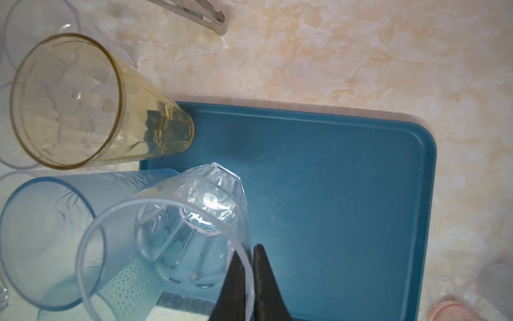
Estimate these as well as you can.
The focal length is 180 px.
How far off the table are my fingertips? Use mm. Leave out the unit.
156
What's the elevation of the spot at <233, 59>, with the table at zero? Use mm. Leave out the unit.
0
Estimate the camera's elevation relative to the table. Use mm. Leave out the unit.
249
